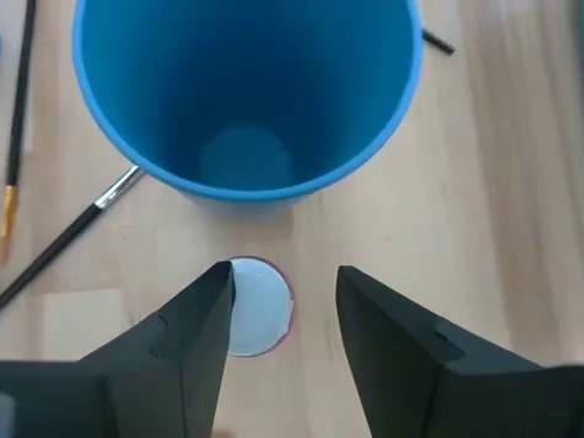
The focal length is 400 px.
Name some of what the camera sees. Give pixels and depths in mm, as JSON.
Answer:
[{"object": "white-capped bottle", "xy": [253, 303], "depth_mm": 111}]

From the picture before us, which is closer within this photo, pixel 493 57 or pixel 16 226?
pixel 16 226

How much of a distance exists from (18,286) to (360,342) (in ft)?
0.610

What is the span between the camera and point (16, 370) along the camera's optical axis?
3.2 centimetres

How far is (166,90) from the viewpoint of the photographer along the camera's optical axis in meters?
0.146

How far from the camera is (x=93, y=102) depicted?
0.087m

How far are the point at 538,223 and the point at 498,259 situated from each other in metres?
0.032

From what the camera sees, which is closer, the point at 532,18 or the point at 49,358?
the point at 49,358

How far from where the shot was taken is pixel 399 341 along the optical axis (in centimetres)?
7.3

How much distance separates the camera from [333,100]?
0.151 metres

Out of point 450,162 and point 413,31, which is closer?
point 413,31

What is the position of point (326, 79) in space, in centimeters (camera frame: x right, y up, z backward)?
(1.3, 5.2, -14.9)

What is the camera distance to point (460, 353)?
65 millimetres

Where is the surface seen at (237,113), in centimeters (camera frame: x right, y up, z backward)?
(-2.9, 5.5, -20.5)

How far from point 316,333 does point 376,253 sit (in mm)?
53

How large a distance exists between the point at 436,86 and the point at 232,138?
121 millimetres

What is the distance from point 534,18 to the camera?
0.822 ft

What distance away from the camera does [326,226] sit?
0.216m
